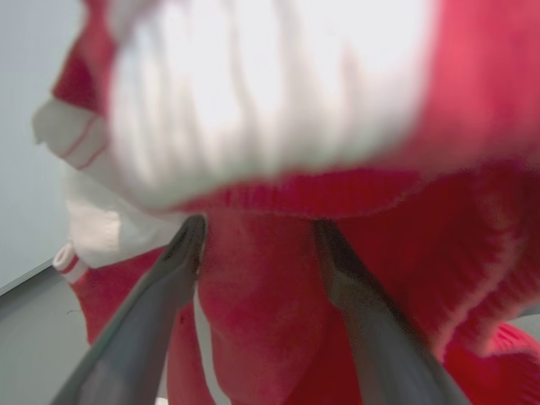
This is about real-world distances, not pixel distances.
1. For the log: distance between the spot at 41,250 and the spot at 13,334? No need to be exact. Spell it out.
Twenty centimetres.
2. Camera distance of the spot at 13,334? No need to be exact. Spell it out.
Fifty-five centimetres.
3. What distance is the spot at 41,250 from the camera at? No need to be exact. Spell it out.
Fifty-eight centimetres.
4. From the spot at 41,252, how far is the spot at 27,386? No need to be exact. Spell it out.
Twenty-eight centimetres.
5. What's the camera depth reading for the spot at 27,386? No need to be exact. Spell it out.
Forty-nine centimetres.
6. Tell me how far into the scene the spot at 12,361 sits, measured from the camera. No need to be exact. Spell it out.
Fifty centimetres.
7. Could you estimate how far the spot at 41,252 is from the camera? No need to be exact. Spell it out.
Fifty-eight centimetres.
